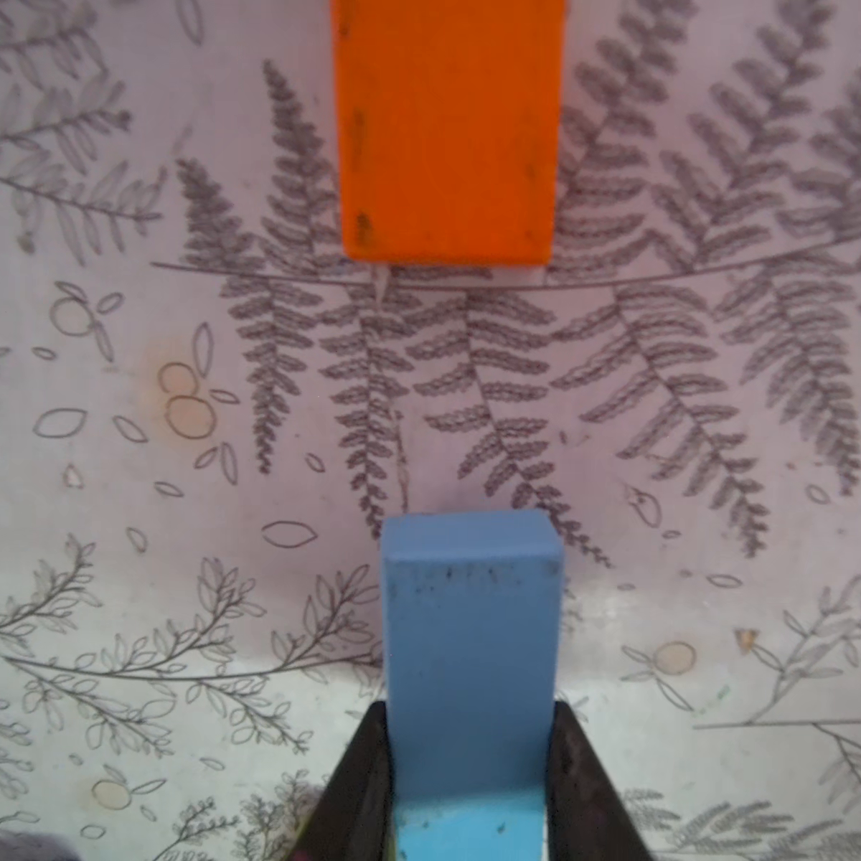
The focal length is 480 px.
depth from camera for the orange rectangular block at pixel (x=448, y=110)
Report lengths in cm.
From the look of it, the orange rectangular block at pixel (x=448, y=110) is 6.0 cm from the camera.
